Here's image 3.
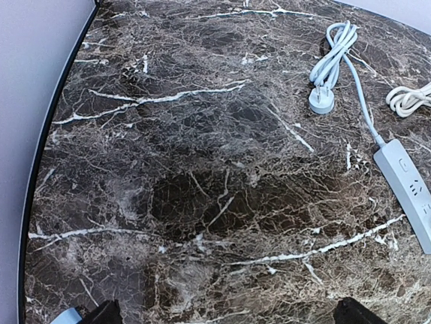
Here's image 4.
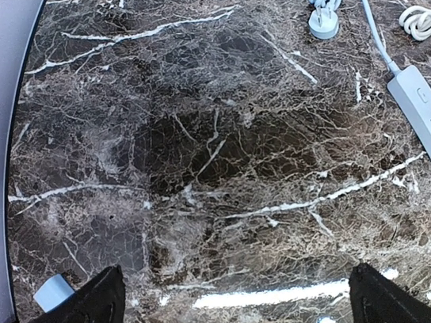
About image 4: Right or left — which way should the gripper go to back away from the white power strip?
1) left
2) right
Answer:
1
